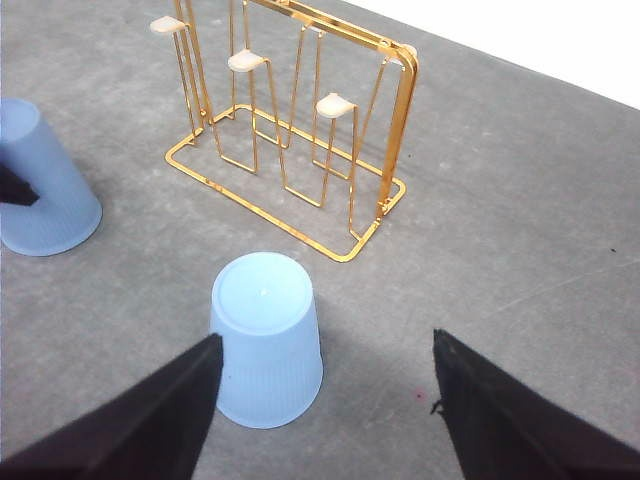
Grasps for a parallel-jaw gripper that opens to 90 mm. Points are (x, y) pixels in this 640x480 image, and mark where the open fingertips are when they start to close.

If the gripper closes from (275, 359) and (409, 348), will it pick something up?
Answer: No

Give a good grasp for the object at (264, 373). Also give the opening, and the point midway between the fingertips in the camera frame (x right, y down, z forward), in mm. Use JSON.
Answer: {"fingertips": [[195, 333], [330, 326]], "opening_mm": 80, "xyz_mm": [-38, 55, 270]}

